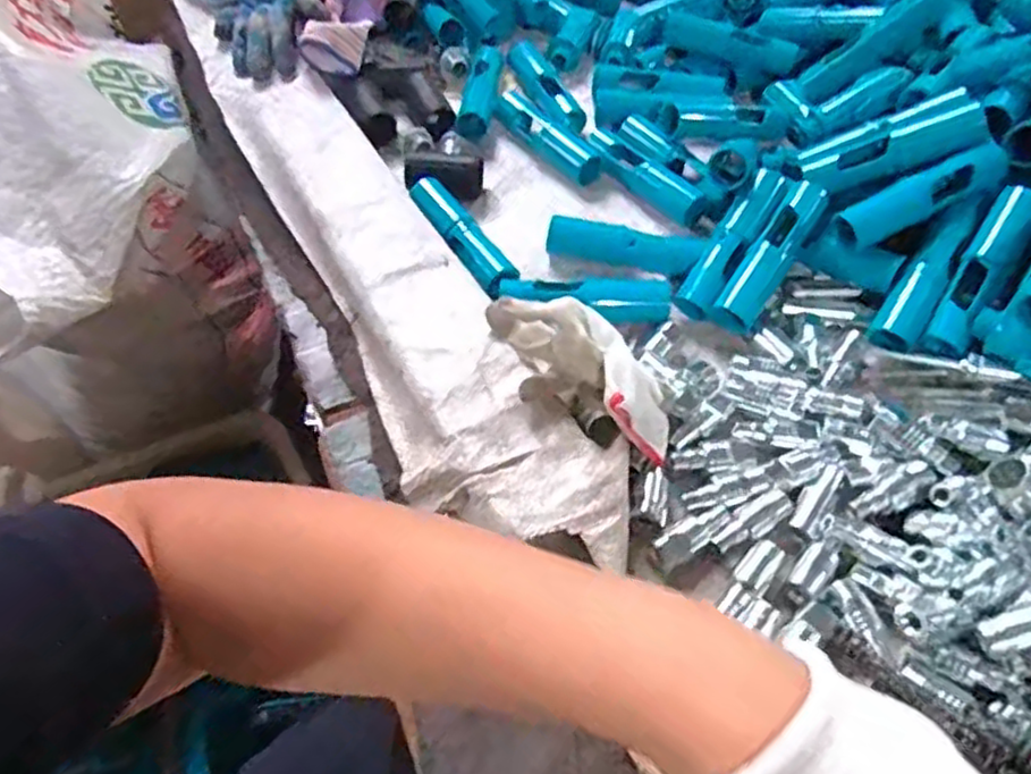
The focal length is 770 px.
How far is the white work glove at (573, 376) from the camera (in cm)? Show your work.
Edge pixels: (486, 308), (668, 430)
Actual size ≈ 13.3 cm
Size in pixels = √((668 - 486)² + (430 - 308)²) = 219 px
Depth = focal length · actual size / size in pixels = 770 · 13.3 / 219 = 46.8 cm
